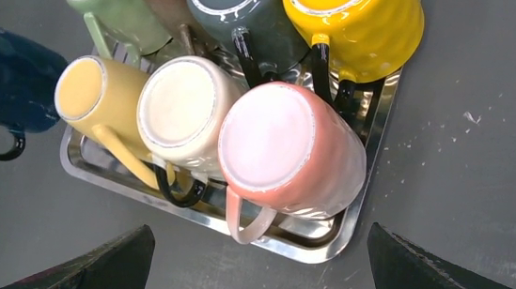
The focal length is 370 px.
For alignment with the blue mug at pixel column 7, row 68, the direction of travel is left.
The gap from the gripper tips to the pink mug at pixel column 289, row 152 is around 8.8 cm.
The approach depth from the fingertips to the blue mug at pixel column 7, row 68 is about 18.9 cm.
